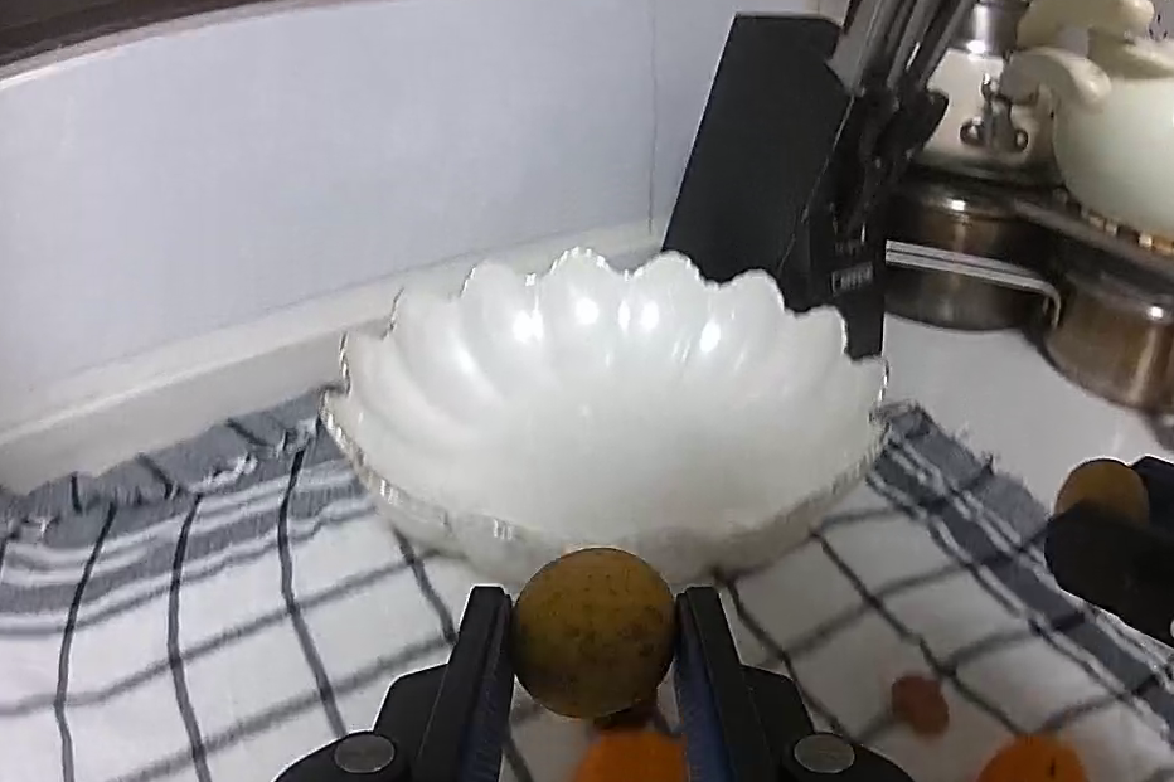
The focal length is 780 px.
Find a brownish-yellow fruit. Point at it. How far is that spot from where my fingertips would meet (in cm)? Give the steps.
Where the fingertips would meet: at (590, 613), depth ≈ 13.1 cm
Brownish-yellow fruit: at (597, 615), depth ≈ 11.0 cm
Ahead = object depth - fingertip depth = 11.0 - 13.1 = -2.1 cm
Right of the fingertips ≈ 0.1 cm
Down from the fingertips ≈ -0.5 cm
Distance = √(ahead² + right² + down²) = √((-2.1)² + 0.1² + (-0.5)²) = 2.2 cm
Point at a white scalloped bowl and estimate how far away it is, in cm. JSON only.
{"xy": [653, 411], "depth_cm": 46.3}
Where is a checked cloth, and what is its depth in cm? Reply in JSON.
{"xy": [176, 621], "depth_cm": 32.4}
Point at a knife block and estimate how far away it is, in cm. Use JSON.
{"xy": [772, 171], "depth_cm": 45.7}
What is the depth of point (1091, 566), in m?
0.123
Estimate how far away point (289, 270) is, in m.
0.464
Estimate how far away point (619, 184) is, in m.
0.581
